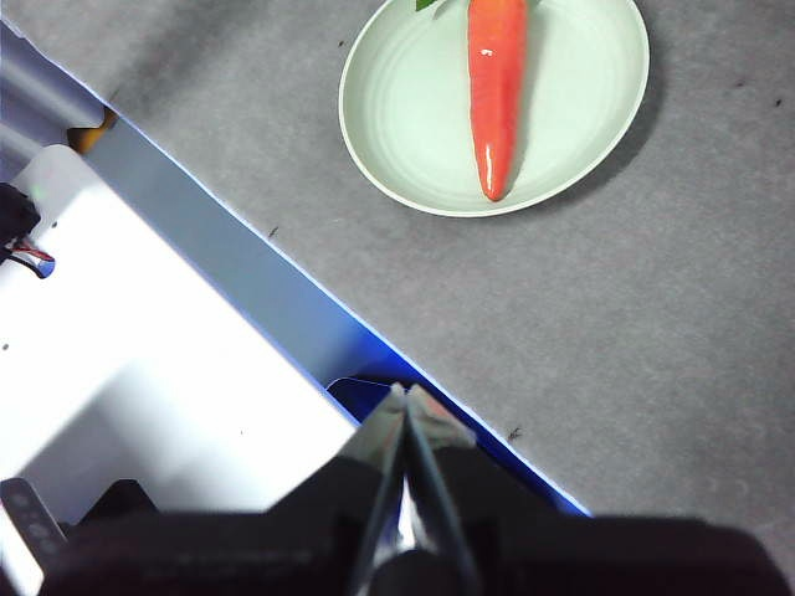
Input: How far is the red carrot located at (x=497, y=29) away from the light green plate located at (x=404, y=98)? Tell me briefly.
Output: It's about 8 centimeters.
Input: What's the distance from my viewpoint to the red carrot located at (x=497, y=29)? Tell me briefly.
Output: It's 36 centimeters away.
